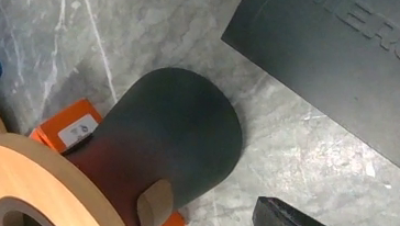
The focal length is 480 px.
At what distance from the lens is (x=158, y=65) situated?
0.329m

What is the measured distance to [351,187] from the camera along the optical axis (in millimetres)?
296

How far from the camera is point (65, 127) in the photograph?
0.355 metres

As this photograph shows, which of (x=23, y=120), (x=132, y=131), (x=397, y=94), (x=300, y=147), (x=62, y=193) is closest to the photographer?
(x=62, y=193)

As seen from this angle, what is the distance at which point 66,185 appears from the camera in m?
0.193

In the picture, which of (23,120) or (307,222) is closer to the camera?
(307,222)

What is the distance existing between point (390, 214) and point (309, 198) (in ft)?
0.156

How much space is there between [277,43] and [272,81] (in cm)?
4.4

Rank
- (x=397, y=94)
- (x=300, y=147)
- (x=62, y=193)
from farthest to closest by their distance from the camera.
1. (x=300, y=147)
2. (x=397, y=94)
3. (x=62, y=193)

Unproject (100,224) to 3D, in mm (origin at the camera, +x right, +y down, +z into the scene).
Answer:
(-42, 47, 194)

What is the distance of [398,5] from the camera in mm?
216

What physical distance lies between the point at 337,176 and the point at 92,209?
0.163 m

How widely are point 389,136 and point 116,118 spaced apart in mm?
148

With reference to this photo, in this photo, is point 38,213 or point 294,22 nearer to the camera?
point 38,213

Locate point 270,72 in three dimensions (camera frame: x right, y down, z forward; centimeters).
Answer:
(3.6, -2.1, 26.0)

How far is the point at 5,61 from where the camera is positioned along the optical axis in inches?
16.42

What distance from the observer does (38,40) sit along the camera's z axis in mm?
380

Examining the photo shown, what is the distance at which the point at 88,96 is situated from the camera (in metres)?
0.379

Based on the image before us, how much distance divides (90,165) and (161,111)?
61 mm

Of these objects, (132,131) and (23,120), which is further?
(23,120)

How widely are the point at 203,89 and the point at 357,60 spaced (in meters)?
0.100

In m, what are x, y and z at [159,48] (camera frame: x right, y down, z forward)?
(-0.028, -0.043, 0.323)

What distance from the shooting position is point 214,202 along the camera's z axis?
360mm
